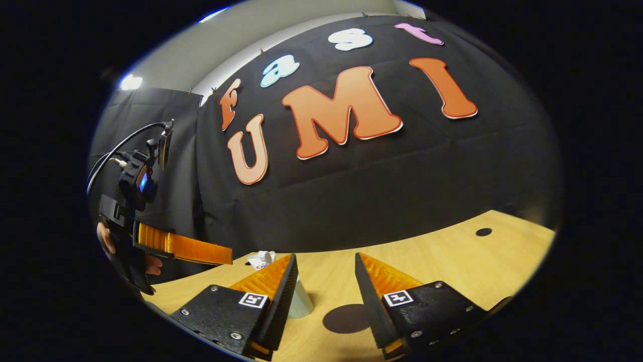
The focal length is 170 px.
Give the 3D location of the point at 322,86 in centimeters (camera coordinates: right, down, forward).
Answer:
(-0.6, -39.9, 46.7)

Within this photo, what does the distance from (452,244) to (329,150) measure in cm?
47.6

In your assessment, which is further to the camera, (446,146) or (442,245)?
(446,146)

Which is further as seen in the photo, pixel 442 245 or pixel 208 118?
pixel 208 118

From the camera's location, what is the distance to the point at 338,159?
0.497 m

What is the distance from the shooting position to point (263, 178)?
2.172ft

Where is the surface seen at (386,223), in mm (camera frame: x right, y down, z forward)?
(192, 132, 456)

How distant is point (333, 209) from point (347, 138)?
10.47 inches

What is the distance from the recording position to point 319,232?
562 millimetres

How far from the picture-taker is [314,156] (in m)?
0.531

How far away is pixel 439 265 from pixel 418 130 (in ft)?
1.279

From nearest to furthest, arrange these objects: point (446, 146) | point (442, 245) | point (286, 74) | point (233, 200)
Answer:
point (442, 245)
point (446, 146)
point (286, 74)
point (233, 200)

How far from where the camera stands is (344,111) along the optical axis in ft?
1.477

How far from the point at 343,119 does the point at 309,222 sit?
16.39 inches

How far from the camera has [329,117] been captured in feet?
1.565

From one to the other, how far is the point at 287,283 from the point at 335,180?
0.433m

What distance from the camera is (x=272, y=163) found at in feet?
2.050

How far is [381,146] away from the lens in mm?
431

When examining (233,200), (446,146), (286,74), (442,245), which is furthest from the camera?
(233,200)

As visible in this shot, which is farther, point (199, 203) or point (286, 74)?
point (199, 203)

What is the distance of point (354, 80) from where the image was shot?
0.413 metres

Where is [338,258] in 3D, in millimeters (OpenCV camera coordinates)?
(43, 242, 433)

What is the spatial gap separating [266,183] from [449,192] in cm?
67.7
